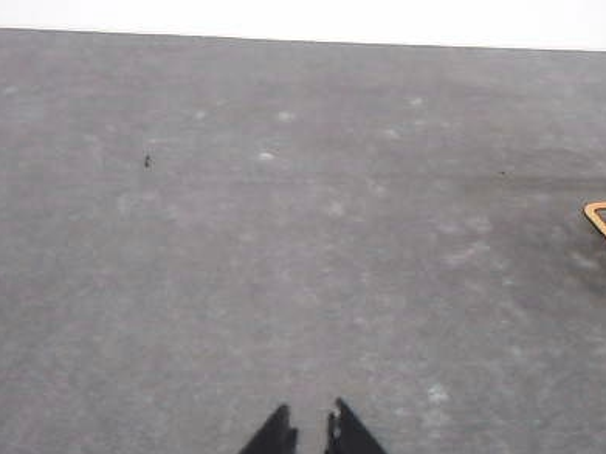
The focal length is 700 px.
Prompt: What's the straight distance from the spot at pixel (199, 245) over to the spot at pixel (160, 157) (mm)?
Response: 111

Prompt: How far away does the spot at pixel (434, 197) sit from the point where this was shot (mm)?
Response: 441

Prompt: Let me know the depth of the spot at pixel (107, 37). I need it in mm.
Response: 677

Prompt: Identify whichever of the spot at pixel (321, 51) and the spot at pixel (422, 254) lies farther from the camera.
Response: spot at pixel (321, 51)

